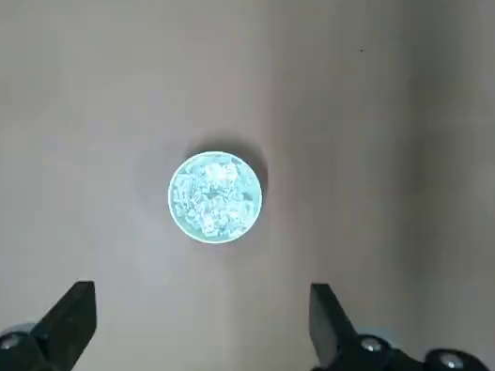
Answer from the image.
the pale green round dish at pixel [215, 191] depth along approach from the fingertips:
38.0 cm.
